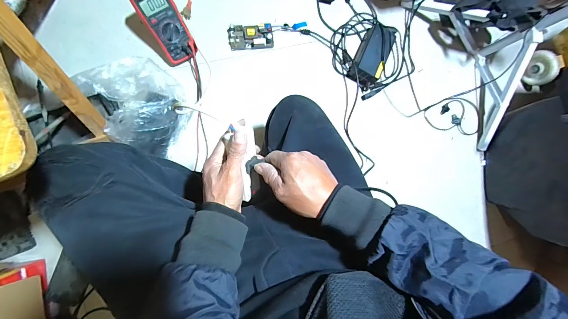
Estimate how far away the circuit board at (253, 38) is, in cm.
82.4
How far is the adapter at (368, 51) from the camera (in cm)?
86.2
